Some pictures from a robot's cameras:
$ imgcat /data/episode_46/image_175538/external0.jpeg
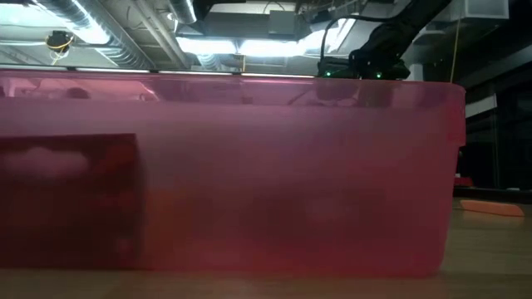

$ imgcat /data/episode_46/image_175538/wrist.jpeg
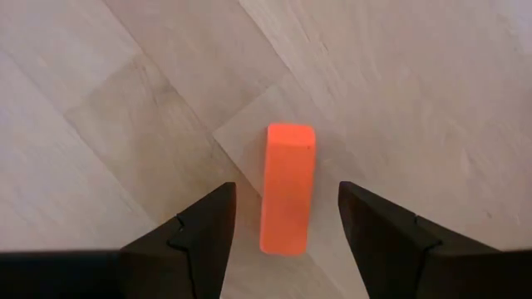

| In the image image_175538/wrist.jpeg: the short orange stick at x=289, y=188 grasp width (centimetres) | 2.2 |
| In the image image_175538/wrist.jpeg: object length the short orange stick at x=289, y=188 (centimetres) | 5.8 |
